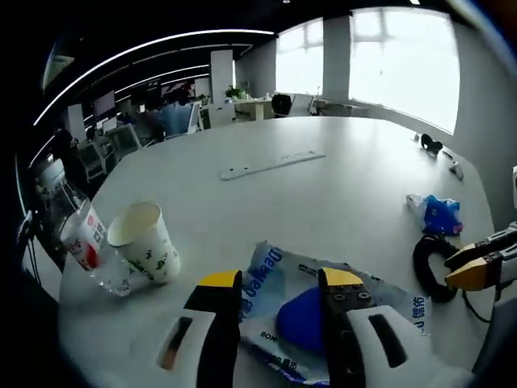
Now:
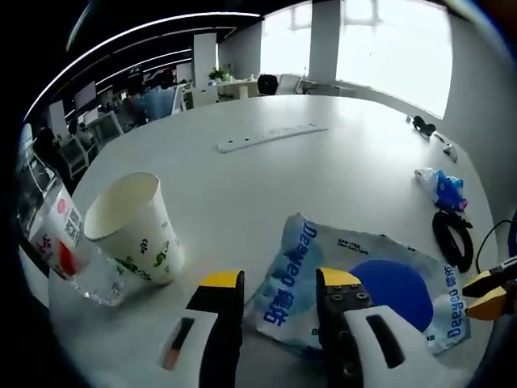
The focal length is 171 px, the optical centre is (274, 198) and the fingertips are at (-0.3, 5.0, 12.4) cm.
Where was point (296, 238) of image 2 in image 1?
[261, 260]
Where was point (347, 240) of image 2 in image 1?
[307, 266]
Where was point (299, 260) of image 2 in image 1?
[262, 278]
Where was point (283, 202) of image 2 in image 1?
[273, 227]
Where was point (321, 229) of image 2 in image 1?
[286, 255]
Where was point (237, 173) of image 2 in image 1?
[233, 200]
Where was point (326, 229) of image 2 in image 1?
[291, 255]
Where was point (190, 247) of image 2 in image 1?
[186, 258]
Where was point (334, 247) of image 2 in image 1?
[295, 271]
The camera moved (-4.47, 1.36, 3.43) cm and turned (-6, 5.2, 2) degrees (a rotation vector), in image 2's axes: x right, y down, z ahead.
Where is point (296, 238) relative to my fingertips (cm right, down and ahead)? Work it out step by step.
Match in image 1: (261, 260)
Lens distortion: small
Without the rotation = (261, 260) rotated by (6, -5.2, -2) degrees = (248, 242)
Disparity in x = 248 − 296 = -48 px
Pixels from centre = 248 − 274 = -26 px
Depth = (focal length × move right − pixels from centre × move ahead) / disparity = (171 × (-4.47) − (-26) × 3.43) / (-48) = (-764.37 − (-89.18)) / (-48) = -675.19 / (-48) = 14.1 cm
Right of the camera = (x − centre x) × depth / focal length = (296 − 274) × 14.1 / 171 = 1.8 cm
Down from the camera = (y − centre y) × depth / focal length = (238 − 198) × 14.1 / 171 = 3.3 cm
From the fingertips = (right, down, depth) − fingertips = (1.8, 3.3, 14.1) − (-0.3, 5.0, 12.4) = (2.1, -1.7, 1.7) cm
Between the fingers? no
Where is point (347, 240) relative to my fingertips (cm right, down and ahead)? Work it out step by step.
Match in image 1: (307, 266)
Lens distortion: small
Without the rotation = (307, 266) rotated by (6, -5.2, -2) degrees = (292, 244)
Disparity in x = 292 − 347 = -55 px
Pixels from centre = 292 − 274 = 18 px
Depth = (focal length × move right − pixels from centre × move ahead) / disparity = (171 × (-4.47) − 18 × 3.43) / (-55) = (-764.37 − 61.74) / (-55) = -826.11 / (-55) = 15.0 cm
Right of the camera ≈ 7.0 cm
Down from the camera ≈ 4.0 cm
From the fingertips = (right, down, depth) − fingertips = (7.0, 4.0, 15.0) − (-0.3, 5.0, 12.4) = (7.3, -1.0, 2.6) cm
Between the fingers? no
